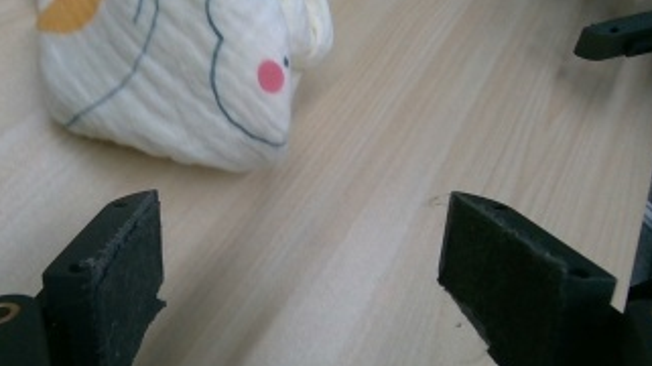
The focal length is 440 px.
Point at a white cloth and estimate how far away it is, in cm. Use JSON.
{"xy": [183, 31], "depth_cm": 11.5}
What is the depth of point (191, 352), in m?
0.13
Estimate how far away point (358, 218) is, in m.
0.16
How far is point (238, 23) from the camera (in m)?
0.12
